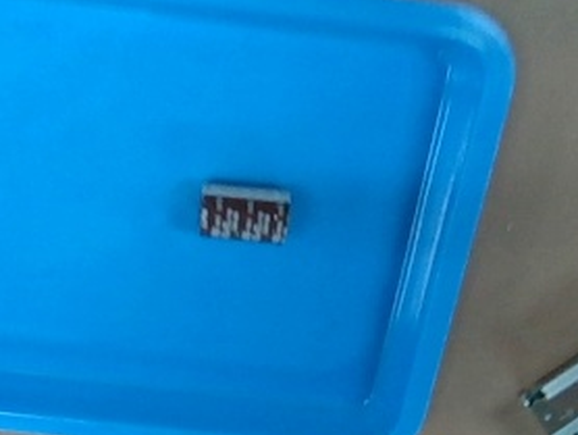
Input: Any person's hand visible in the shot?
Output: No, no hand in view.
Input: 700 mm: is point x=208, y=157 farther than that from the camera? Yes or no?
Output: No.
Input: Does the blue tray seen at x=121, y=317 lie beyond 350 mm of the camera? Yes or no?
Output: Yes.
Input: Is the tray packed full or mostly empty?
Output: The tray is mostly empty, with just one small patterned item in it.
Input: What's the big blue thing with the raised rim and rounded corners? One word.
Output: Tray
